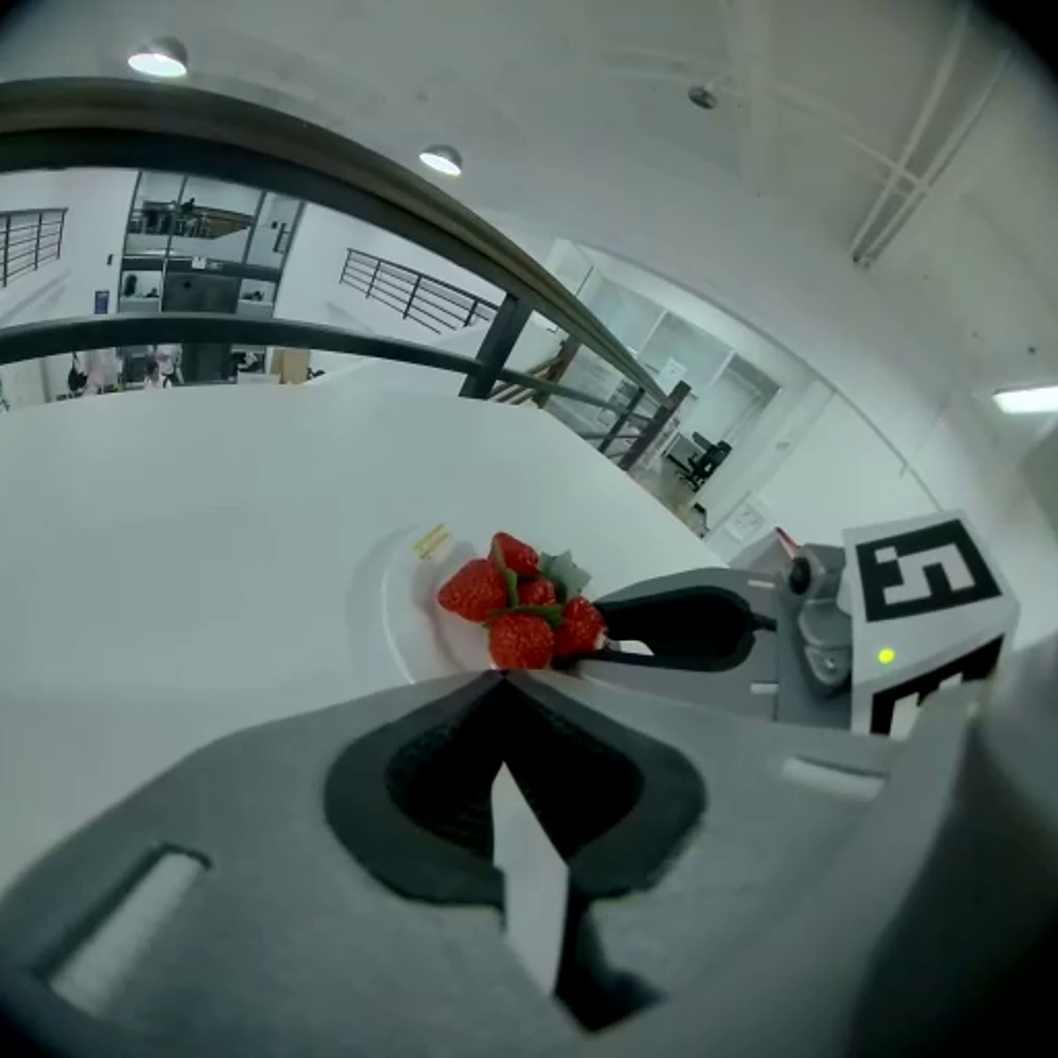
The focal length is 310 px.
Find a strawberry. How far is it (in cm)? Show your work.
Pixel: (517, 637)
Edge pixels: (488, 641), (552, 641)
Apparent size = 552 - 488 = 64 px
Physical size ≈ 3.1 cm
Distance = focal length × physical size / apparent size = 310 × 3.1 / 64 = 15.0 cm
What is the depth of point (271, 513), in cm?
15.6
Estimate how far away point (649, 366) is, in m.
4.632
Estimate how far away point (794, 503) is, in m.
2.476
